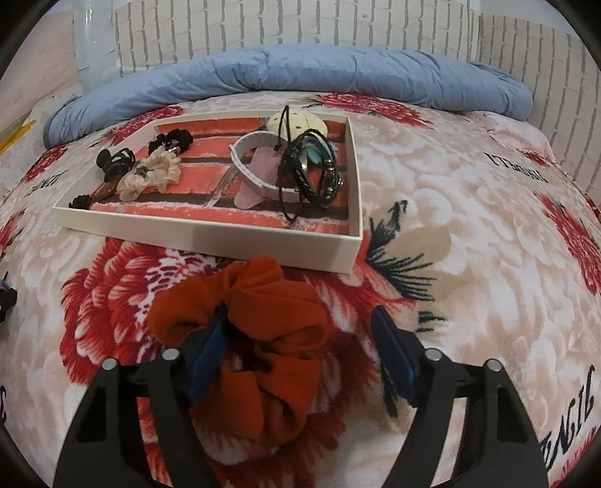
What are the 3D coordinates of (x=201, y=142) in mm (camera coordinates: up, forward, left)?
(149, 285, 142)

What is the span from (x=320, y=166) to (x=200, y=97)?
556mm

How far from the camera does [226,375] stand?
0.084m

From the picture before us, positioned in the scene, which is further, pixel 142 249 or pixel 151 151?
pixel 151 151

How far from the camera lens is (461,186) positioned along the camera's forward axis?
22.1 centimetres

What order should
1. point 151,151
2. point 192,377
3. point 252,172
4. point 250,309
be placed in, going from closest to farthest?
point 192,377
point 250,309
point 252,172
point 151,151

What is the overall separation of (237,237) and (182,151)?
0.707ft

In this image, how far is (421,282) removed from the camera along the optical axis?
0.144 m

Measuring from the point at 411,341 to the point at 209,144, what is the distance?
1.038 feet

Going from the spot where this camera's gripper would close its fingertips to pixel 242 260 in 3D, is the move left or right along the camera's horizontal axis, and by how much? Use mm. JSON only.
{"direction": "left", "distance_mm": 40}

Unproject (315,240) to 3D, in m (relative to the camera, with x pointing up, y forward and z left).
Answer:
(0.003, 0.126, -0.008)

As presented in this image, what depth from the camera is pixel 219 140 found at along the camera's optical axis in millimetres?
285

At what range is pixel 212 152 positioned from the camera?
26.0cm

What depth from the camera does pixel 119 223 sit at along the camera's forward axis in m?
0.140

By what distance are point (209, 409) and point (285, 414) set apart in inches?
1.33

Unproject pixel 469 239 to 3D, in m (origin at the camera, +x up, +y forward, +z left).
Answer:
(0.006, 0.167, -0.150)

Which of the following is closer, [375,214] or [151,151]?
[375,214]

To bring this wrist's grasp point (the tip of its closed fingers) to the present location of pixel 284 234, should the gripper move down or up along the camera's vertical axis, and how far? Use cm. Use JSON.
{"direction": "up", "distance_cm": 4.3}

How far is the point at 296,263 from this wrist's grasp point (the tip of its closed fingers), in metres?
0.030

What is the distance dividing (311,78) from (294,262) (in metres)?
0.579

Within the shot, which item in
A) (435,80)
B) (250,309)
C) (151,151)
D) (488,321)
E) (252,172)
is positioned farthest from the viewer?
(435,80)

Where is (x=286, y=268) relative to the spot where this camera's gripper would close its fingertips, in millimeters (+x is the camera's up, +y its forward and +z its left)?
(22, 21, 11)

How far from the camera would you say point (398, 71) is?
0.478 metres

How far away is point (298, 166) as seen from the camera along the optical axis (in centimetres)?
16.6

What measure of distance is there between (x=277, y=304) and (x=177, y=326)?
0.053m

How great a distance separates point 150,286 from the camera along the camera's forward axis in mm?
132

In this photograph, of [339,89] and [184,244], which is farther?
[339,89]
